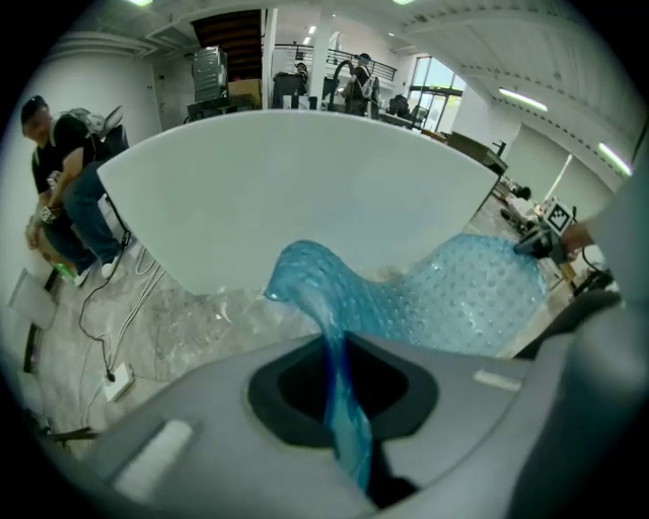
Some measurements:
Distance of the point at column 260, row 324 from the lens? Give it in cm. Round it. Format: JSON
=> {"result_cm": 53}
Please compute the straight-line distance between the point at column 214, row 179 and the point at column 310, row 148. Give it in cm. Round it. Format: JSON
=> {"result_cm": 21}
The point at column 329, row 175 is less than 10 centimeters from camera, true? Format: JSON
=> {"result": false}
What is the distance between the camera and the point at column 214, row 179? Give it in cm. Round it. Format: JSON
=> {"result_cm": 26}
Quick check: how far is the point at column 260, row 324 from the point at column 329, row 175? Give it in cm. Round it. Format: JSON
=> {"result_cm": 56}
How far from the camera would you say the point at column 281, row 178 is? Give it in cm. Round it. Format: JSON
=> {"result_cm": 31}
Estimate the camera's range to the point at column 253, row 181. Give it in cm. Round it. Format: JSON
=> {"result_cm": 29}
